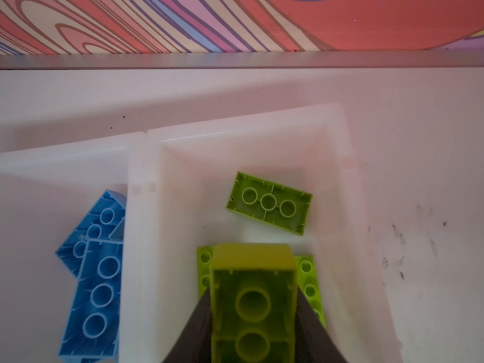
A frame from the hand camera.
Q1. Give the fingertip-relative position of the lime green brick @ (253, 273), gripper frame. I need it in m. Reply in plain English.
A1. Roughly 0.003 m to the right, 0.023 m up and 0.007 m back.

